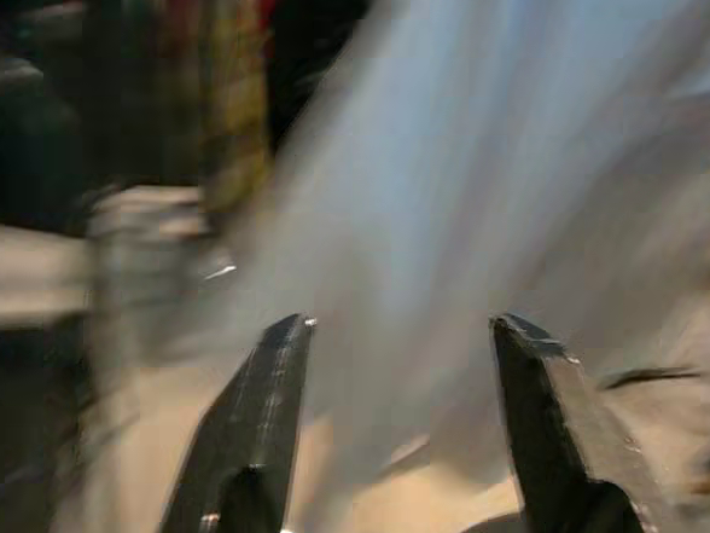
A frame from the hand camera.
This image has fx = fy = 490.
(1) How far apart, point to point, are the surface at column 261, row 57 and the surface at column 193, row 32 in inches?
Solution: 4.7 in
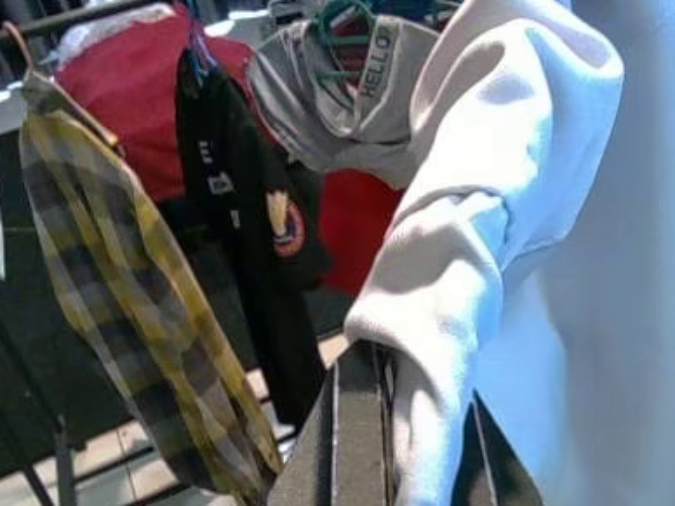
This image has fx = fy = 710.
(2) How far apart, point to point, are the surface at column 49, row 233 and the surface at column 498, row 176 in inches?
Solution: 34.3 in
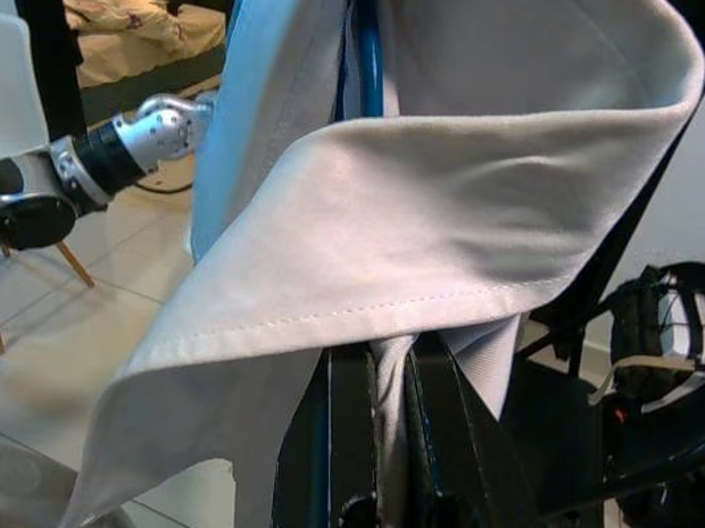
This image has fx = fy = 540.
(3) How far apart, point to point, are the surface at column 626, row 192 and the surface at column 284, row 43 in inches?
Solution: 3.1 in
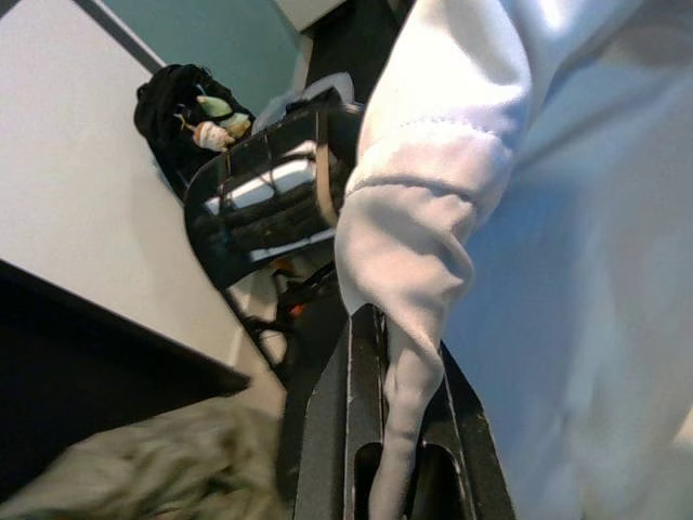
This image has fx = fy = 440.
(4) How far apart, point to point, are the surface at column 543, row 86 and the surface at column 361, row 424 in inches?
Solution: 3.4 in
